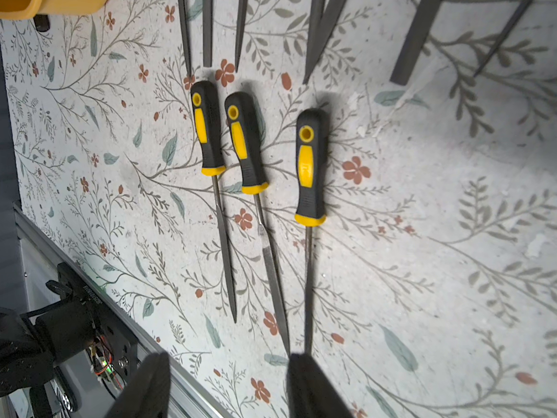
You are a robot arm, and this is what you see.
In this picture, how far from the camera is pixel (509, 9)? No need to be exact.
Maybe 134 millimeters.
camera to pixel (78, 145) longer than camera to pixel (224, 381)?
yes
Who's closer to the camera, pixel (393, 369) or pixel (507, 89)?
Pixel (507, 89) is closer.
